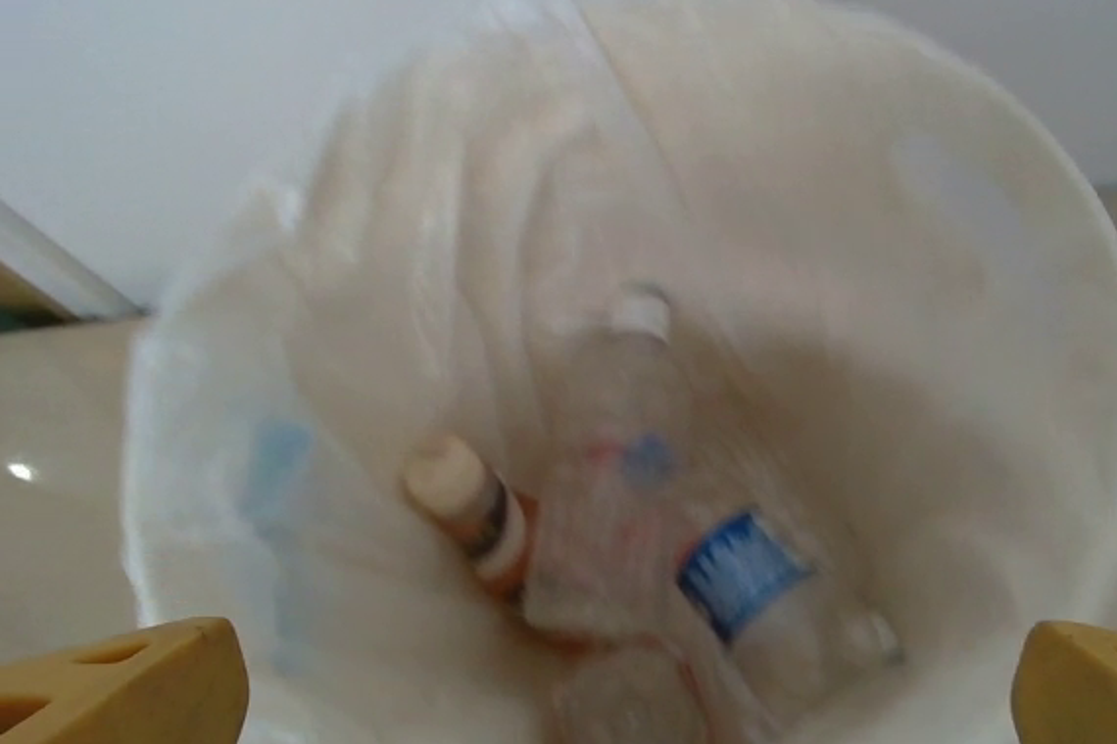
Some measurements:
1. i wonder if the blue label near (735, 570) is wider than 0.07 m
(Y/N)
N
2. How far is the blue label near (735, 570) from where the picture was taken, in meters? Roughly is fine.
0.35 m
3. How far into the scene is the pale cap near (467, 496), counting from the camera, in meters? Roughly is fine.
0.34 m
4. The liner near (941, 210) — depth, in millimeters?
252 mm
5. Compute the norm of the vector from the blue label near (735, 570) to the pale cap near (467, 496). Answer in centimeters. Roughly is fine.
13 cm
